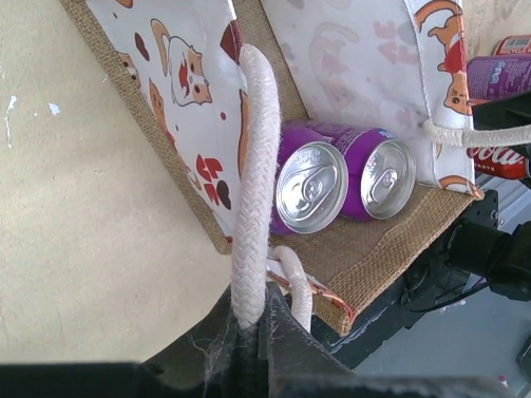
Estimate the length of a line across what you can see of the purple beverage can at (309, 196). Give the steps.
Real size ~ 5.8 cm
Edge pixels: (306, 232), (316, 132)
Size in pixels = sqrt((316 - 306)**2 + (232 - 132)**2) = 100 px
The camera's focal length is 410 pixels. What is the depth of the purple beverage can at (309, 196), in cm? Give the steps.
Distance = focal length * real size / size in pixels = 410 * 5.8 / 100 = 23.8 cm
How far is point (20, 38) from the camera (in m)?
0.231
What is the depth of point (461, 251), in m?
0.511
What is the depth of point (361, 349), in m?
0.491
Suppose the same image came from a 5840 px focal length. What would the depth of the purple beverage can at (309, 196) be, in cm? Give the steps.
Distance = focal length * real size / size in pixels = 5840 * 5.8 / 100 = 338.7 cm
